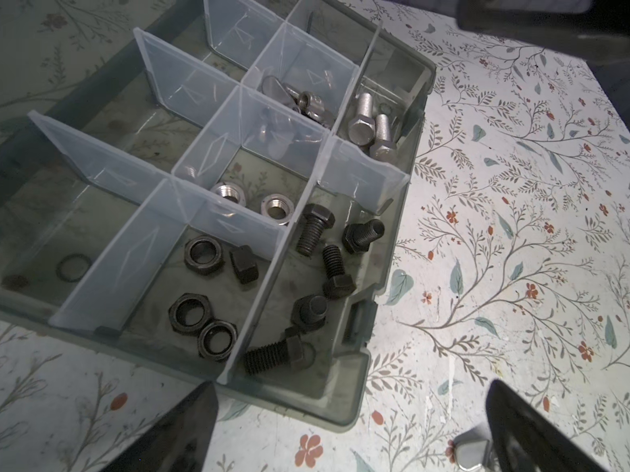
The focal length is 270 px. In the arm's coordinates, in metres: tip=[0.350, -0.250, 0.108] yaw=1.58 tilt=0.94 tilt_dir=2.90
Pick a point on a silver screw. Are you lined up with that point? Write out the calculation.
Silver screw: pixel (360, 125)
Going straight down, the gripper lands at: (302, 389)
Gap right in the image ≈ 0.034 m
Gap up in the image ≈ 0.196 m
Image right, in the arm's axes = (cos(yaw), sin(yaw)) = (cos(1.58), sin(1.58)) = (-0.009, 1.000)
Image up, in the arm's axes = (-sin(yaw), cos(yaw)) = (-1.000, -0.009)
Move = gap right × image right + gap up × image up = 0.034 × (-0.009, 1.000) + 0.196 × (-1.000, -0.009) = (-0.196, 0.032) m
Target = tip + move = (0.350, -0.250) + (-0.196, 0.032) = (0.154, -0.218) m
Distance to move = √((-0.196)² + 0.032²) = 0.199 m
Lined up (within 0.02 m)? 0.199 ≥ 0.02, so no
